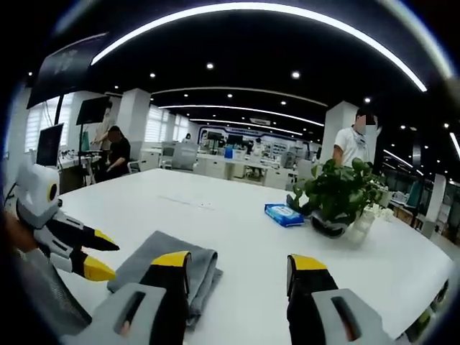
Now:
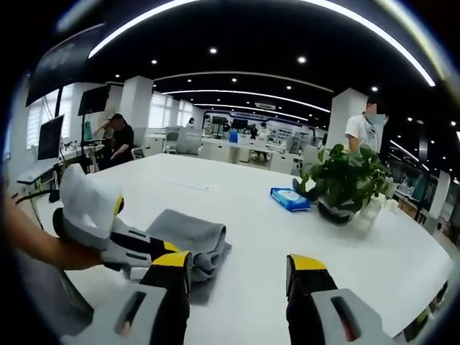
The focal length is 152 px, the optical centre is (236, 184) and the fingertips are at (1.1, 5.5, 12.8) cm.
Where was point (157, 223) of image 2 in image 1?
[145, 246]
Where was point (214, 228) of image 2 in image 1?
[205, 253]
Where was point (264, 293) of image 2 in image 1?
[258, 306]
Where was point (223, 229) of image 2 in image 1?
[213, 255]
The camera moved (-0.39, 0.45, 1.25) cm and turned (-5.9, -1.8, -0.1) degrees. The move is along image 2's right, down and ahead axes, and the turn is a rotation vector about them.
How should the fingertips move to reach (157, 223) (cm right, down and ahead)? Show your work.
In image 1: (145, 246)
Lens distortion: too large to triangulate
Depth by eye ≈ 30.9 cm
Right of the camera ≈ -18.4 cm
Down from the camera ≈ 9.1 cm
From the fingertips = (right, down, depth) - fingertips = (-18.4, 9.1, 30.9) - (1.1, 5.5, 12.8) = (-19.5, 3.6, 18.1) cm
If I closed now, would that point be between the fingertips? no
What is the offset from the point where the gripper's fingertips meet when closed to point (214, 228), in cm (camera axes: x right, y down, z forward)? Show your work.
In image 1: (205, 253)
Lens distortion: small
Corrected for the turn = (205, 253) rotated by (5.9, 1.8, 0.1) degrees = (211, 235)
Parallax in y = 235 - 228 = 7 px, too small to triangulate
Depth by eye ≈ 31.4 cm
Right of the camera ≈ -4.7 cm
Down from the camera ≈ 9.4 cm
From the fingertips = (right, down, depth) - fingertips = (-4.7, 9.4, 31.4) - (1.1, 5.5, 12.8) = (-5.8, 3.9, 18.6) cm
If I closed now, would that point be between the fingertips? no
